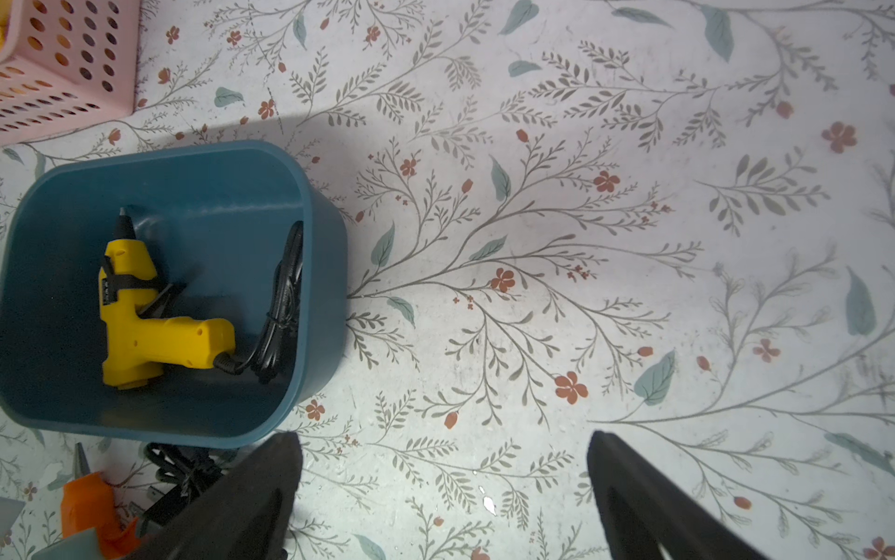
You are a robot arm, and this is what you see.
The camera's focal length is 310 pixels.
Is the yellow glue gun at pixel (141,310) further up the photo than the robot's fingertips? Yes.
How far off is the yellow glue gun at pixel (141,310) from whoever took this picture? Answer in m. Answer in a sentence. The camera sees the yellow glue gun at pixel (141,310) at a depth of 0.24 metres.
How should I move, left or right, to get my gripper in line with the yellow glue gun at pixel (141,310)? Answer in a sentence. Relative to the gripper, the yellow glue gun at pixel (141,310) is on the left.
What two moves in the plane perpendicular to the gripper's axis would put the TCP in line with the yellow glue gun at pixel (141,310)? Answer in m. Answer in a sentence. The sideways and vertical offset from the gripper's axis to the yellow glue gun at pixel (141,310) is 0.24 metres to the left and 0.04 metres down.
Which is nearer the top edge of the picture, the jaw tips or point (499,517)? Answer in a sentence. The jaw tips are nearer the top of the picture than point (499,517).
